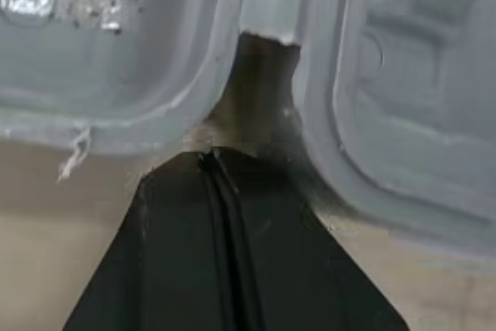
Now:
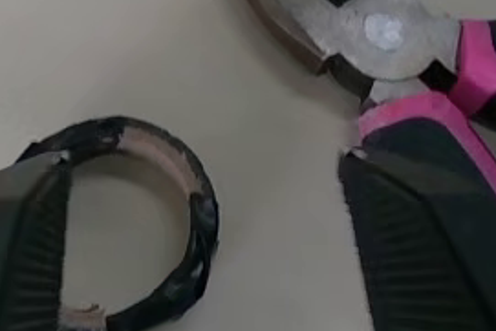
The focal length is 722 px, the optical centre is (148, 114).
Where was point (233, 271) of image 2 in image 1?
out of view
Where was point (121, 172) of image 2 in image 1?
out of view
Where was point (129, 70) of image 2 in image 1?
out of view
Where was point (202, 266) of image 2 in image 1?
out of view
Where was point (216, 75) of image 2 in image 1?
out of view
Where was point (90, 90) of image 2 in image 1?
out of view
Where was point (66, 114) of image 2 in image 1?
out of view
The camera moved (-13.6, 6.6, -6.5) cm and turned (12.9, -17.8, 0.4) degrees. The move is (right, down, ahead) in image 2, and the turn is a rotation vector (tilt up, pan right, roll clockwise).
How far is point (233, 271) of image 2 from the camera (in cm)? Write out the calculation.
Match in image 1: out of view, so can't triangulate
Estimated depth ≈ 14.2 cm
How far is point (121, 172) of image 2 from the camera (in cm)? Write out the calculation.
Match in image 1: out of view, so can't triangulate
Estimated depth ≈ 15.3 cm
